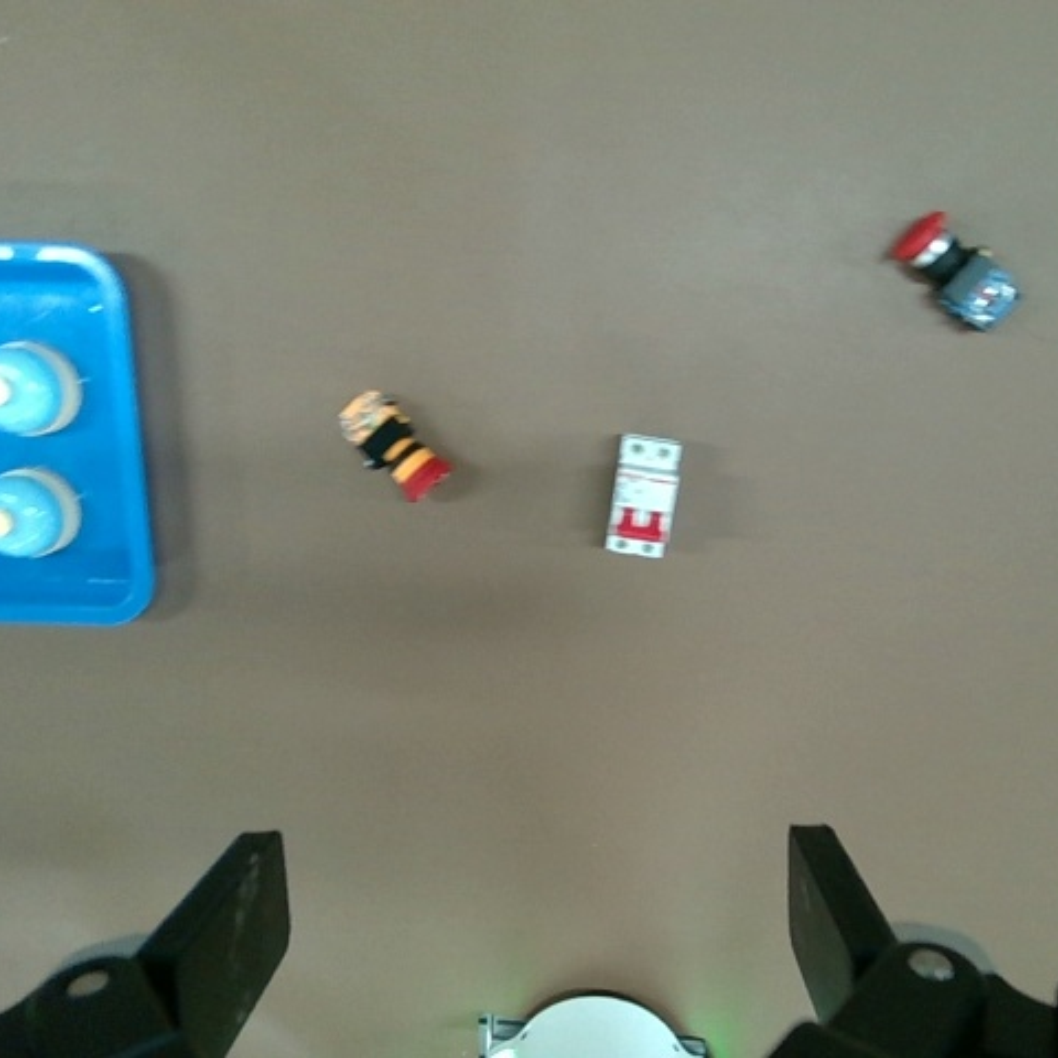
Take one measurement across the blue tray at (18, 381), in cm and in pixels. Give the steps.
True size ≈ 26.0 cm
Edges: (18, 245), (18, 620)
Size in the image = 620 - 245 = 375 px
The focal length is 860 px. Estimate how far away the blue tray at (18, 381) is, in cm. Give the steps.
Distance from the camera = focal length · true size / size in the image = 860 · 26.0 / 375 = 59.6 cm
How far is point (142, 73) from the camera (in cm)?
55.1
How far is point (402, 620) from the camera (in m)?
0.630
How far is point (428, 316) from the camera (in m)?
0.578
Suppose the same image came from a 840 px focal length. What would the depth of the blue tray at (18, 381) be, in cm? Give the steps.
Distance from the camera = focal length · true size / size in the image = 840 · 26.0 / 375 = 58.2 cm
